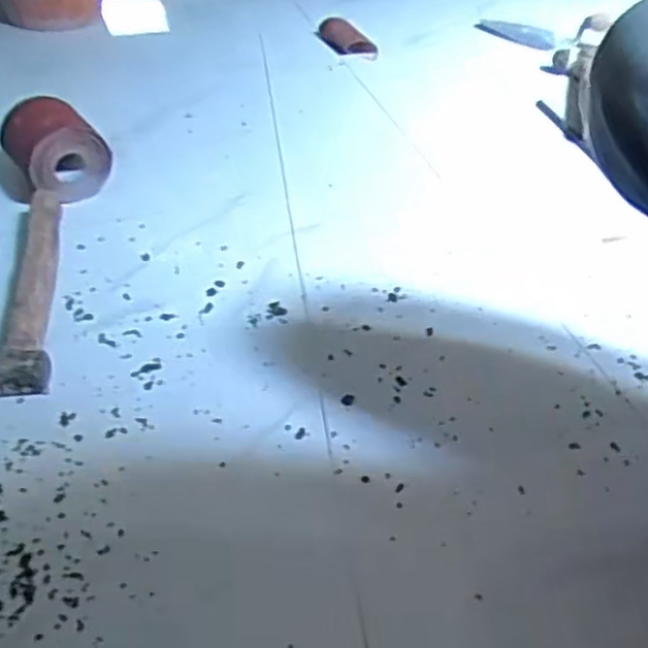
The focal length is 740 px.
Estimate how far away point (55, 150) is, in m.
0.83
